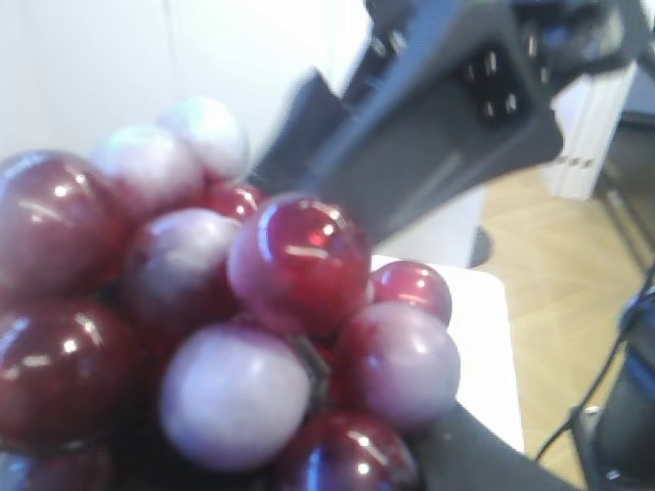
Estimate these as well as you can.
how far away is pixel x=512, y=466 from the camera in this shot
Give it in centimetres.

6.7 cm.

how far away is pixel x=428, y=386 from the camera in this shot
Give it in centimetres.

7.3 cm.

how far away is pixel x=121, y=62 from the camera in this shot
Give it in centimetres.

69.1 cm.

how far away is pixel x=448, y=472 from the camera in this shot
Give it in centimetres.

6.5 cm.

